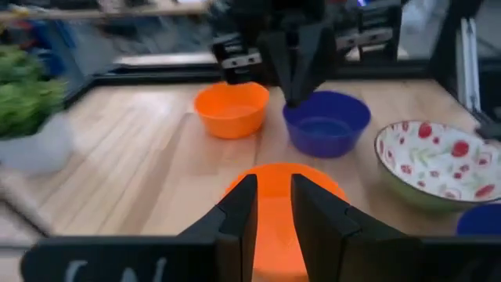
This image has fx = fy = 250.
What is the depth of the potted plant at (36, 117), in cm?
34.4
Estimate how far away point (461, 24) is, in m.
0.436
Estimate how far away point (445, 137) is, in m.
0.294
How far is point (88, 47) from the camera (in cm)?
247.9
